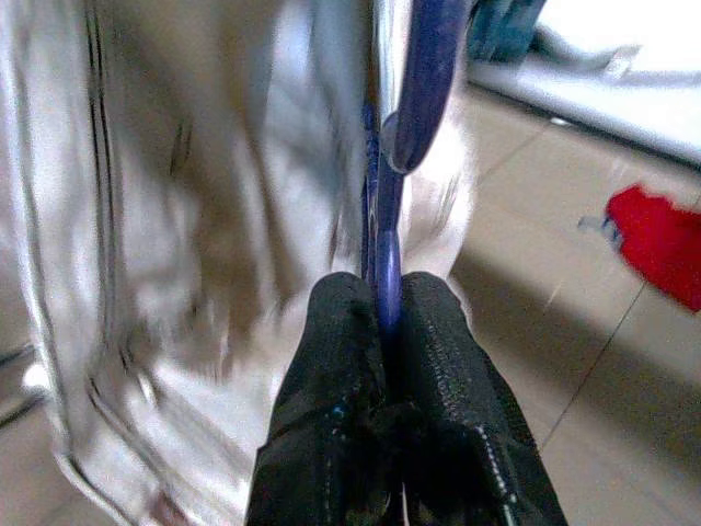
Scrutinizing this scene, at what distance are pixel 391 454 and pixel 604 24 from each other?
0.364m

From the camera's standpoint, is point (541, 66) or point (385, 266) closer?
point (385, 266)

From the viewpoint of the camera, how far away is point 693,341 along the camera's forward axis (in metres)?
0.924

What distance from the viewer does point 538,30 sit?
1.076ft

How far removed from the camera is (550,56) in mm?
326

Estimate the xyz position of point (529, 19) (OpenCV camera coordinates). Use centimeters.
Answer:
(12.9, -17.4, 31.6)

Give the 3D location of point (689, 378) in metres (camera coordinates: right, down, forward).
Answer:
(0.678, 0.237, 0.881)

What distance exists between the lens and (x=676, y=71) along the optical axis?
0.315 meters

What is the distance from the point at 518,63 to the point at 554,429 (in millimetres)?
738

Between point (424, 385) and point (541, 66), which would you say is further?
point (541, 66)

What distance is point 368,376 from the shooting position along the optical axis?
0.209 feet

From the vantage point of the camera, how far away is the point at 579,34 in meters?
0.319

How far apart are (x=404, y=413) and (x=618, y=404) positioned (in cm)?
98.4

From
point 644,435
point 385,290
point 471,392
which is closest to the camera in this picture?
point 471,392

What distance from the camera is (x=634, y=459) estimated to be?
81.3 cm

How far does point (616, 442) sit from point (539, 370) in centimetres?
17.8

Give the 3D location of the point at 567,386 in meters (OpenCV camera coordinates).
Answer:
(0.433, 0.252, 0.877)

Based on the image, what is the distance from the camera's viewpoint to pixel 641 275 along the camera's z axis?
3.425 feet

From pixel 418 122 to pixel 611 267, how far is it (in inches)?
46.51

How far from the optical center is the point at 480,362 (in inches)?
2.57

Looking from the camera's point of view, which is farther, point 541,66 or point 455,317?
point 541,66

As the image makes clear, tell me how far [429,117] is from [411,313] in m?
0.032

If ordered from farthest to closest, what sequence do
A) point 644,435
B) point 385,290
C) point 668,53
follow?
point 644,435 → point 668,53 → point 385,290
